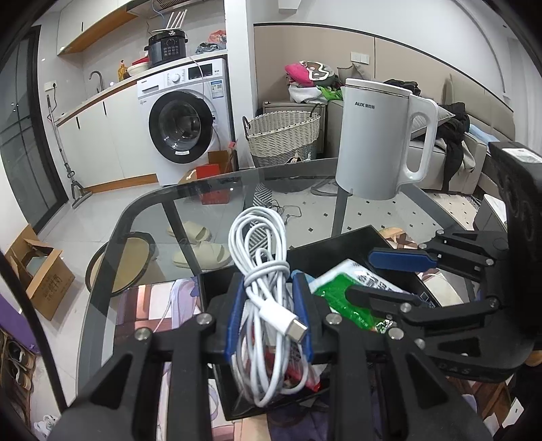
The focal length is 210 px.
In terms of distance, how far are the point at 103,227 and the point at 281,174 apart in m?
1.350

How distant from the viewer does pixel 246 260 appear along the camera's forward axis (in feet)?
0.403

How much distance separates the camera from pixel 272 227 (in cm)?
14.4

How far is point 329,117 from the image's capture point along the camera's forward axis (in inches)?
49.54

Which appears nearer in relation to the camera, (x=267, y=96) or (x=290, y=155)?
(x=290, y=155)

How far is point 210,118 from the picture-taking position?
1.037 meters

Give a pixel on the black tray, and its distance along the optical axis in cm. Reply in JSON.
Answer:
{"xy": [338, 247], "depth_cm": 19.6}

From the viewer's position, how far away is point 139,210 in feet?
1.416

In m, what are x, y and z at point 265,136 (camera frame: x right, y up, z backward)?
(-0.022, 0.444, -0.972)

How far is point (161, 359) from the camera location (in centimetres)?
6.3

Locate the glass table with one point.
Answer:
(203, 200)

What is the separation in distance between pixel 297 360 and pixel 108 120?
1.871 m

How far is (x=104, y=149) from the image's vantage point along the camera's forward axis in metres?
1.267

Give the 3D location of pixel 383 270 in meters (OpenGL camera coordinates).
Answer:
(0.113, -0.045, -0.181)

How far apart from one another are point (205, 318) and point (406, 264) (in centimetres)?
15.3

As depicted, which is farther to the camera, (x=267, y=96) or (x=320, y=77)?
(x=267, y=96)

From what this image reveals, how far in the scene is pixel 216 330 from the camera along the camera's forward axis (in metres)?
0.075

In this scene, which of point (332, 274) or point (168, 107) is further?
point (168, 107)

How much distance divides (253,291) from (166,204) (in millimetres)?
448
